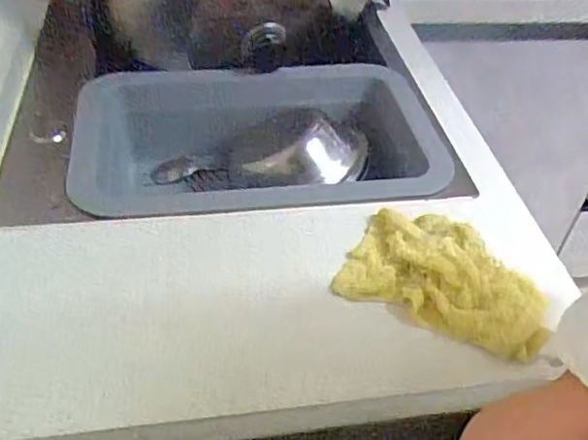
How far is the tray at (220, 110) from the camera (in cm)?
68.6
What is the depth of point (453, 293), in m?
0.482
